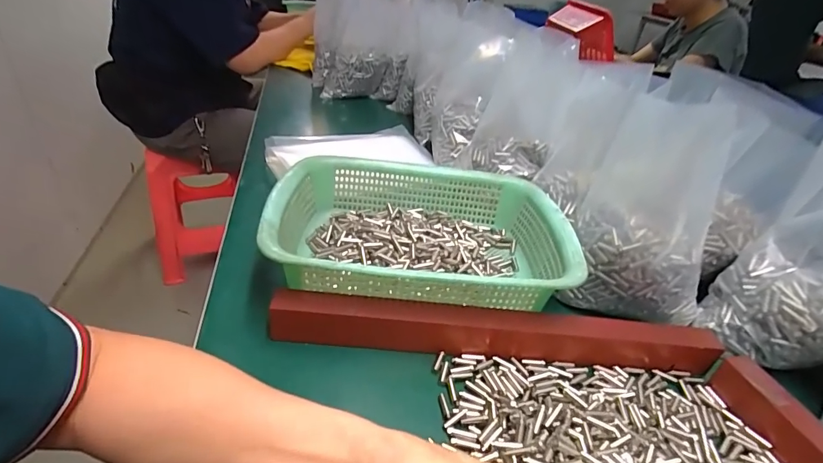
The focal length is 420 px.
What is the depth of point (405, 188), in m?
0.413
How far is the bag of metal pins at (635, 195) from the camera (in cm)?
42.0
